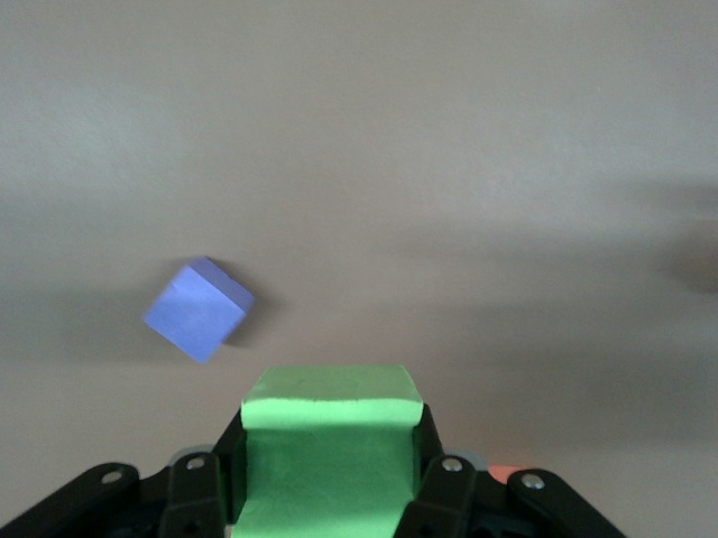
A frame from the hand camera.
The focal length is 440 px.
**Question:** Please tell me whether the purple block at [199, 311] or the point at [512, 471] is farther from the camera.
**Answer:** Looks like the point at [512, 471].

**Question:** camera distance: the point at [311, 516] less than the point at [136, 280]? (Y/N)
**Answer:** Y.

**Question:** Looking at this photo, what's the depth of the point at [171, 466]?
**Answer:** Its depth is about 11.3 cm.

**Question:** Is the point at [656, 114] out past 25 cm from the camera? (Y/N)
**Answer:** Y.

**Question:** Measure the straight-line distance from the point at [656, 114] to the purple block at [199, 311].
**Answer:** Roughly 47.2 cm.

